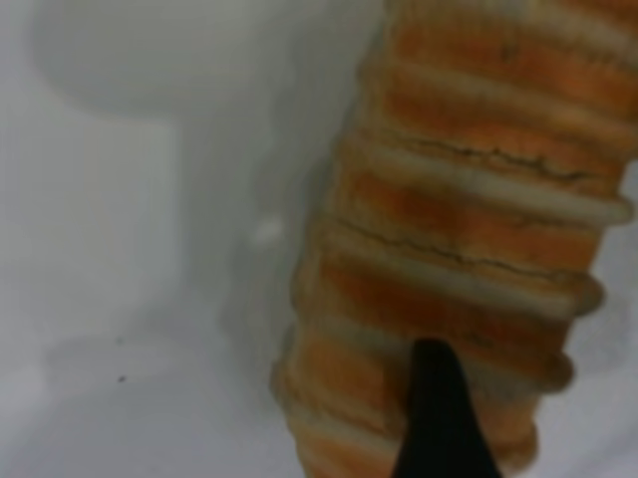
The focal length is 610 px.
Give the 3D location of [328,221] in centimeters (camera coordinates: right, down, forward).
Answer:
(0.1, -0.5, 12.9)

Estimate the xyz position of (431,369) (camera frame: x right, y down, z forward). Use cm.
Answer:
(1.9, 2.2, 11.1)

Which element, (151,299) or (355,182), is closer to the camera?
(355,182)

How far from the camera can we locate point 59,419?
15.5 centimetres

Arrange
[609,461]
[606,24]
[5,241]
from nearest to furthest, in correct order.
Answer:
[606,24], [5,241], [609,461]

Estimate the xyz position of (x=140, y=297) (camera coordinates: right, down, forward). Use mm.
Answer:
(-46, 13, 152)

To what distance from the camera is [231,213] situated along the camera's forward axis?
15.2 centimetres

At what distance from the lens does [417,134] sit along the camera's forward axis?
0.400ft

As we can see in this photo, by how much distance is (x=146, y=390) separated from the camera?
0.16 m

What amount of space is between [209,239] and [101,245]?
26 millimetres

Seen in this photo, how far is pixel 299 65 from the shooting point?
0.486ft

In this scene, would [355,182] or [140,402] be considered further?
[140,402]

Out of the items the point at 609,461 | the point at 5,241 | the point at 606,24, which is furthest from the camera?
the point at 609,461

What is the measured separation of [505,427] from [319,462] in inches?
1.61

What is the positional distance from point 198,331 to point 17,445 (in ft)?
0.17

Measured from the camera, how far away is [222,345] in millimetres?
158

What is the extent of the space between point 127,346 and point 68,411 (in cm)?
2.2

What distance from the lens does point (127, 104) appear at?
0.470ft

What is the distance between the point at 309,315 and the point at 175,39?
0.233 ft

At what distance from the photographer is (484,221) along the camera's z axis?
0.402 ft

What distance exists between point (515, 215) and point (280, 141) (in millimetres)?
60

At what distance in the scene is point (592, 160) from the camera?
12.4cm
